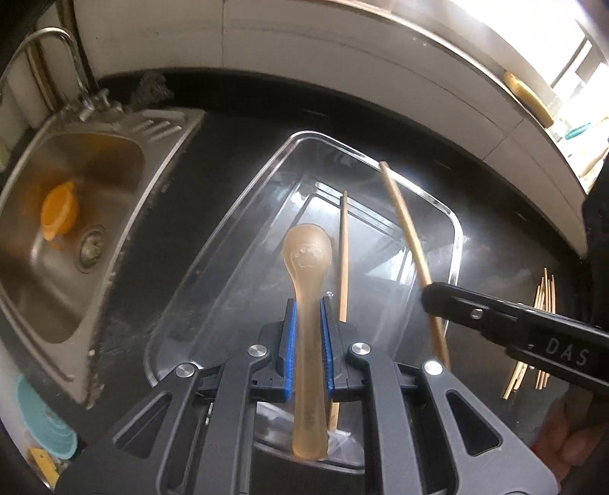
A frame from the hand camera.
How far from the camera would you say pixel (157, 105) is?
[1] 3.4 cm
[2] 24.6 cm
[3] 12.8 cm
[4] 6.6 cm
2
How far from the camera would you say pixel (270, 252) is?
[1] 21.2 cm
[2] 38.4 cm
1
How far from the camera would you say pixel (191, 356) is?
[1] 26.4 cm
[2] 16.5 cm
2
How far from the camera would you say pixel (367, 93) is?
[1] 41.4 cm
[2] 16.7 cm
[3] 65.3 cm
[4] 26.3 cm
4
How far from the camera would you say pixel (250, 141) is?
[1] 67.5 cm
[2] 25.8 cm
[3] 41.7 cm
2
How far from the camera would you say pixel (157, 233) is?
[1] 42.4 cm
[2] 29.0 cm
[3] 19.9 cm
3
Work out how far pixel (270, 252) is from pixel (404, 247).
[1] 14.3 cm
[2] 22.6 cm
1
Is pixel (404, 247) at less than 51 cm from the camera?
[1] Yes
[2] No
1
